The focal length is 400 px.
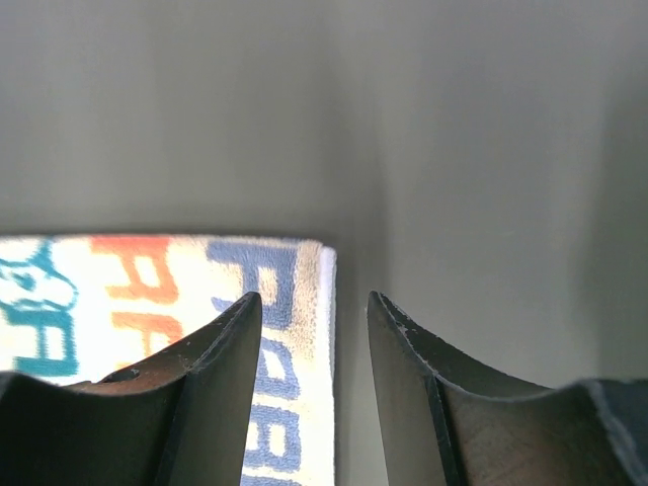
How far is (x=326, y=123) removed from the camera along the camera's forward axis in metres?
0.18

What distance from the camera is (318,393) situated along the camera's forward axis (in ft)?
0.63

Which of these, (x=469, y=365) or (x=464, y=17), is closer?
(x=469, y=365)

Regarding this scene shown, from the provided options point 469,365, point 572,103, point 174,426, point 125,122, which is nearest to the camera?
point 174,426

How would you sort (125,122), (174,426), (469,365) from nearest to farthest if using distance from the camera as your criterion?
(174,426)
(469,365)
(125,122)

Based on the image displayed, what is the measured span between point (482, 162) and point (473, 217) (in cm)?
2.4

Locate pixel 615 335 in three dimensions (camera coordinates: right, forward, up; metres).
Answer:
(0.128, 0.172, -0.039)

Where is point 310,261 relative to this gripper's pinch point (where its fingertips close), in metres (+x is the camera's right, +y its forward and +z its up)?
(-0.003, 0.033, 0.013)

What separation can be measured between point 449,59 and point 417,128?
3.0cm

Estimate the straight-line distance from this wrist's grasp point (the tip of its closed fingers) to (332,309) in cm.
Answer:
3.9

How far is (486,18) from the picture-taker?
16.0cm

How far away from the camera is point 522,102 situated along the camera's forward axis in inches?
6.41

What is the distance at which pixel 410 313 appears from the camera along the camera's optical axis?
0.605 feet

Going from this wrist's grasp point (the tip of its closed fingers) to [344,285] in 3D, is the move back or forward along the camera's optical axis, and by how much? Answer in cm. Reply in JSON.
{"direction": "forward", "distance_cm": 3.8}

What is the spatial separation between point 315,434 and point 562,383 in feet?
0.39

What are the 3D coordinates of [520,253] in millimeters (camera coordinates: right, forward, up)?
(86, 172, -3)

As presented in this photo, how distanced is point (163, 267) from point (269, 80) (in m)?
0.10

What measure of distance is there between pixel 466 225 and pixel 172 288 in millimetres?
142

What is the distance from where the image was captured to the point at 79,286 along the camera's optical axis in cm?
20.3

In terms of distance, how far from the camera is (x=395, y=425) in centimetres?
9.6

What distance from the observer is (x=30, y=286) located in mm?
208

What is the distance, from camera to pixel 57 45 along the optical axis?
0.19 m

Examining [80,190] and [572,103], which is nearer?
[572,103]

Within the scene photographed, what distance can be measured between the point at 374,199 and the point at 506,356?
0.309ft

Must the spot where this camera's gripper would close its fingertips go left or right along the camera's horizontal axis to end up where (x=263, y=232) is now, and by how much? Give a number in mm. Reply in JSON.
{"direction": "left", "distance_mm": 25}

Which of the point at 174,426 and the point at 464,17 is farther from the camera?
the point at 464,17

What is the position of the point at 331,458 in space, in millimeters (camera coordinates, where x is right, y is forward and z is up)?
(4, 198, -107)
